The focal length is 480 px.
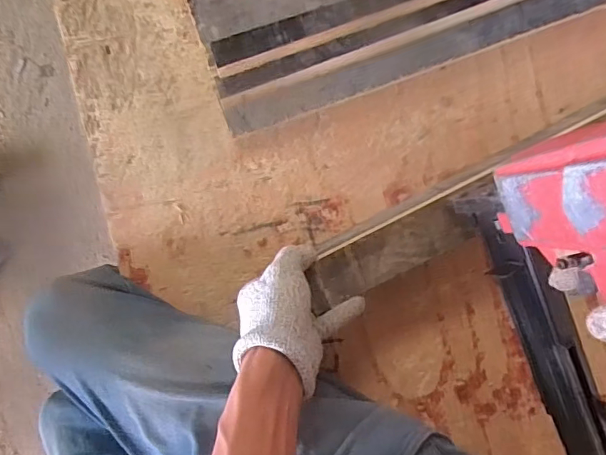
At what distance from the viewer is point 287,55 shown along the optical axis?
0.445m

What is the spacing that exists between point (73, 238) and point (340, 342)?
0.901m

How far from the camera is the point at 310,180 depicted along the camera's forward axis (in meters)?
0.492

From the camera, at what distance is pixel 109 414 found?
432 mm

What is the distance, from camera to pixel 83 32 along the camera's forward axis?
485 mm

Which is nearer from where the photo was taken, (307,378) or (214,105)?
(307,378)

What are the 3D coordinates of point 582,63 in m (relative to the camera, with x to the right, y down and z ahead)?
(0.260, -0.151, 0.484)

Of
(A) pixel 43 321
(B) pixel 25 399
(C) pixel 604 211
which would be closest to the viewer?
(C) pixel 604 211

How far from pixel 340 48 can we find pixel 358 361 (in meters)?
0.311

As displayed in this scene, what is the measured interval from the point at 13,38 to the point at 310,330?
3.630 ft

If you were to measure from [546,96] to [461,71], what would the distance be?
0.275 ft

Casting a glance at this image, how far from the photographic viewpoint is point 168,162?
49.2 cm

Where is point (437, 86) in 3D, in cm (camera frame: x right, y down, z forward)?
(12.7, -13.3, 48.2)

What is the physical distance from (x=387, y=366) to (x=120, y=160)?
1.158 ft

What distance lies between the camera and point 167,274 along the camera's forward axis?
49.9 cm

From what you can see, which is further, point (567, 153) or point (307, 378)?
point (307, 378)

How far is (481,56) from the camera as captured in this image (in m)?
0.476

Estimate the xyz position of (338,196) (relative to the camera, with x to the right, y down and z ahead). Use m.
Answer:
(0.035, -0.030, 0.493)

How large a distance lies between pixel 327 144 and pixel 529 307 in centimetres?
23.8

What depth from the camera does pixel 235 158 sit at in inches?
19.37

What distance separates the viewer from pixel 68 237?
1.151 metres

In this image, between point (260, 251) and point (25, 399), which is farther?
point (25, 399)

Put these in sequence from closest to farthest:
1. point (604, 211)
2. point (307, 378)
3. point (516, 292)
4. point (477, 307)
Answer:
point (604, 211) < point (307, 378) < point (516, 292) < point (477, 307)
